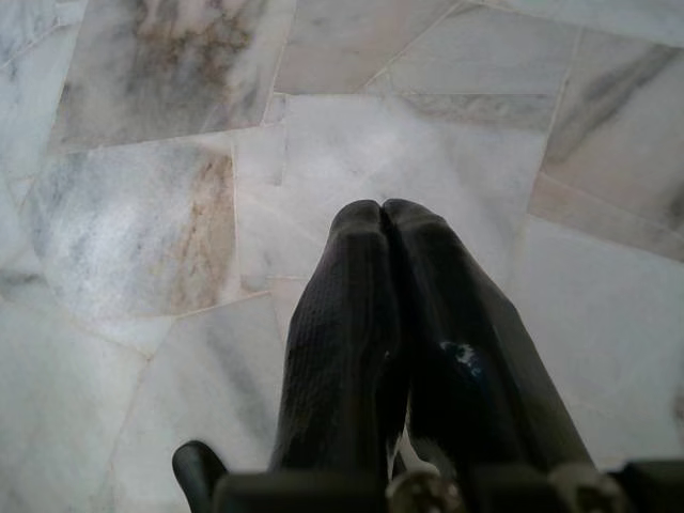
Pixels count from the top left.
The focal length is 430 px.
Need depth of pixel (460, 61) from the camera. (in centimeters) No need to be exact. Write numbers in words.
Seventy-two centimetres
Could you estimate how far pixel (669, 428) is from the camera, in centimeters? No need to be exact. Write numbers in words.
Sixty centimetres
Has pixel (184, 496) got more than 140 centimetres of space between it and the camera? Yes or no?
No
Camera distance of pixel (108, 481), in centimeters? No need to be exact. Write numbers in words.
Seventy-one centimetres
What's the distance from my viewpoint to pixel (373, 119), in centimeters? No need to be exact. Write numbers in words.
Seventy-two centimetres
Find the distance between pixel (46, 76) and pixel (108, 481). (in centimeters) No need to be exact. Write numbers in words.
Seventy-seven centimetres
